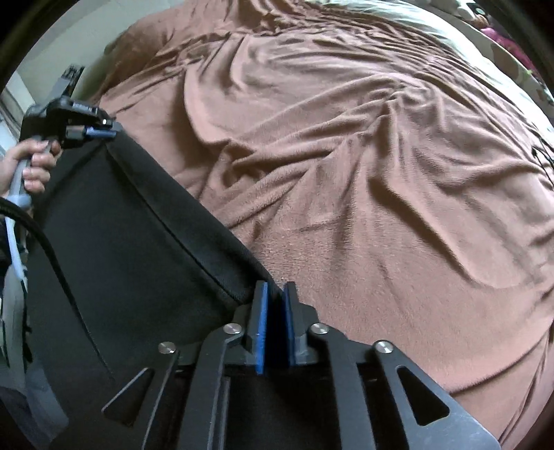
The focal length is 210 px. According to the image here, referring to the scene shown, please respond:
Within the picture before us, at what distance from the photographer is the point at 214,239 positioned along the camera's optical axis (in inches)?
4.95

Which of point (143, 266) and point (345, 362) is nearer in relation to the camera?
point (345, 362)

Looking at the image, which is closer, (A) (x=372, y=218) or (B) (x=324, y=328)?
(B) (x=324, y=328)

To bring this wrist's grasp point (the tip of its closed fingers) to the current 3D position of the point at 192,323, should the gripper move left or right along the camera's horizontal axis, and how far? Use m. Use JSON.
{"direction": "left", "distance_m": 0.050}

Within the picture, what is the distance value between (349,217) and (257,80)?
0.184 meters

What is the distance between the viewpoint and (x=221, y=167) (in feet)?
0.490

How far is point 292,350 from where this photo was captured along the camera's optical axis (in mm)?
69

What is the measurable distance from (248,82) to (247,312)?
0.224 m

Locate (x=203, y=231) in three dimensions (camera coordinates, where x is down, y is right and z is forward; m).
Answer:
(-0.002, -0.044, 0.128)

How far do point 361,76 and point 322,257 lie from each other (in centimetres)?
20.1

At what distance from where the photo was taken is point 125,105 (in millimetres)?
253

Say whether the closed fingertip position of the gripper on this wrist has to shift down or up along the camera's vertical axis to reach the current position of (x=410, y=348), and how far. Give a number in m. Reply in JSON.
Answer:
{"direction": "down", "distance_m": 0.023}

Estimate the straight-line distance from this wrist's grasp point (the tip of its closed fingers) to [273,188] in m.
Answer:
0.065

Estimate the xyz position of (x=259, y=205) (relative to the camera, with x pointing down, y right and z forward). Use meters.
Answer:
(-0.017, -0.010, 0.130)

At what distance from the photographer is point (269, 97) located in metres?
0.177

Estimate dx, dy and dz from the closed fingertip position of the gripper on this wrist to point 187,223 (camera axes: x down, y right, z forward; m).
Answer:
(-0.043, -0.058, 0.002)

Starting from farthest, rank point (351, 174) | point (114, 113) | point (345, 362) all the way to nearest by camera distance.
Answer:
point (114, 113), point (351, 174), point (345, 362)

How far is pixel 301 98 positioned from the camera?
0.169 m

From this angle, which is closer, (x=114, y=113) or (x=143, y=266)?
(x=143, y=266)

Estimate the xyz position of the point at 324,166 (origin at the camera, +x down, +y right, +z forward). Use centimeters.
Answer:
(-4.4, 3.2, 13.4)

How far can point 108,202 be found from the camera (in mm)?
147

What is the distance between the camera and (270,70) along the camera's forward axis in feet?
0.642

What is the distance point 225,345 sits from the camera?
6.9 centimetres

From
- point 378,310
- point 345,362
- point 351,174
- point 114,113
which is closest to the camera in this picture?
point 345,362

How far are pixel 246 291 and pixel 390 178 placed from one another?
0.114 meters

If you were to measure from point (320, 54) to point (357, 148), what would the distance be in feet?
0.594

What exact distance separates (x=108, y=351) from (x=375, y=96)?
30.4 cm
